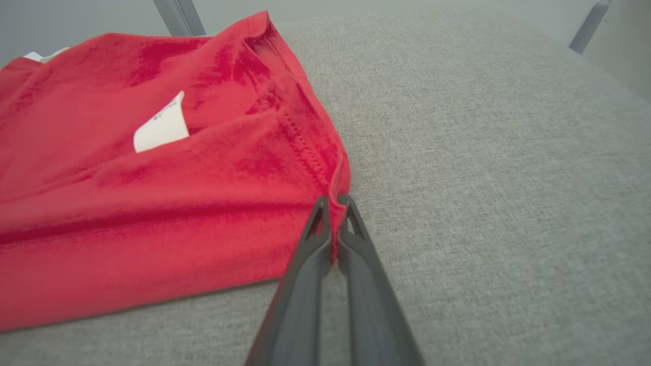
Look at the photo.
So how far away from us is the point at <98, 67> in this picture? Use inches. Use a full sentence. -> The point at <98, 67> has a depth from the camera of 7in.
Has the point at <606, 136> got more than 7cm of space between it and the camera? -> yes
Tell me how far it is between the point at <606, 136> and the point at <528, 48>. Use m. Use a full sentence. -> The real-world distance between the point at <606, 136> and the point at <528, 48> is approximately 0.11m.
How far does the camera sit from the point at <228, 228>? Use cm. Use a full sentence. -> The point at <228, 228> has a depth from the camera of 11cm.
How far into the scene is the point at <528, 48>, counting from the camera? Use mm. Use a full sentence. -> The point at <528, 48> has a depth from the camera of 209mm.
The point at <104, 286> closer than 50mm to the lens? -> no
